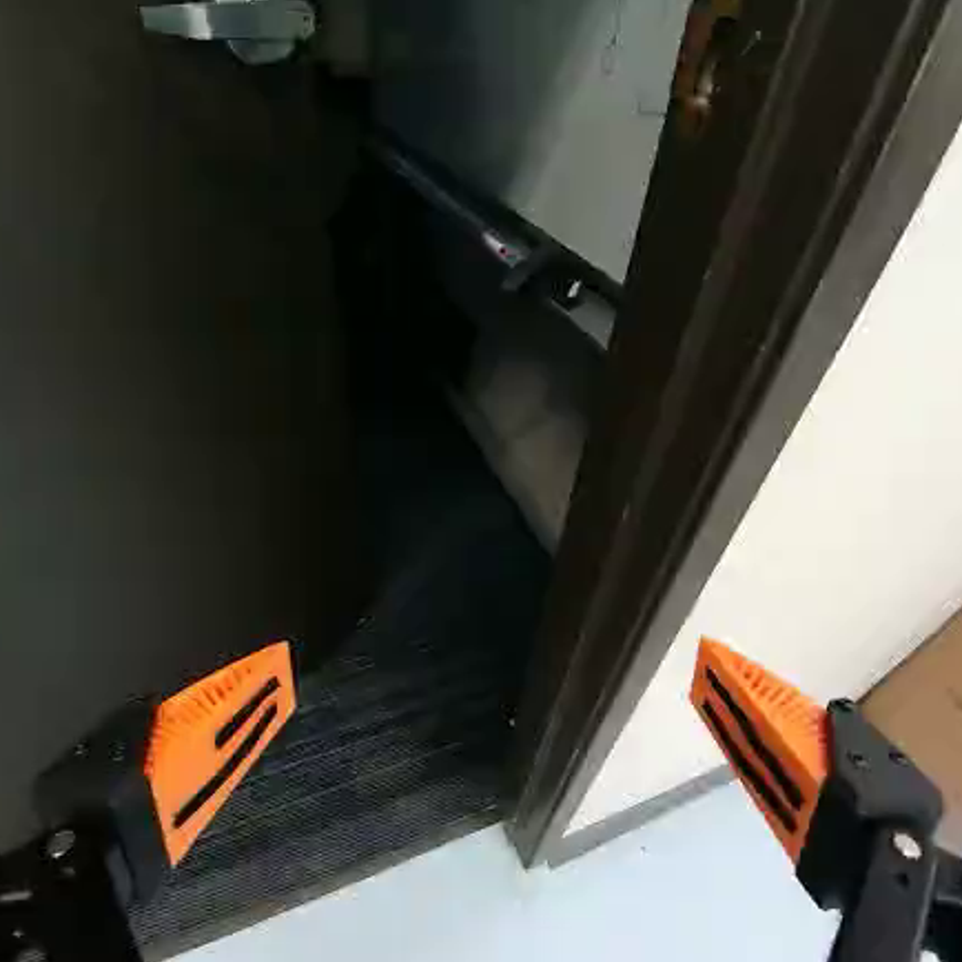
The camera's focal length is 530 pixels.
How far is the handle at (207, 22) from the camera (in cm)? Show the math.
Actual size ≈ 14.7 cm
Edges: (142, 22), (315, 22)
Size in the image = 315 - 142 = 173 px
Distance = focal length × actual size / size in the image = 530 × 14.7 / 173 = 45.0 cm
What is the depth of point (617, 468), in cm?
39.9
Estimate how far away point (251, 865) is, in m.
0.892
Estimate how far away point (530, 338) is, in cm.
142.6
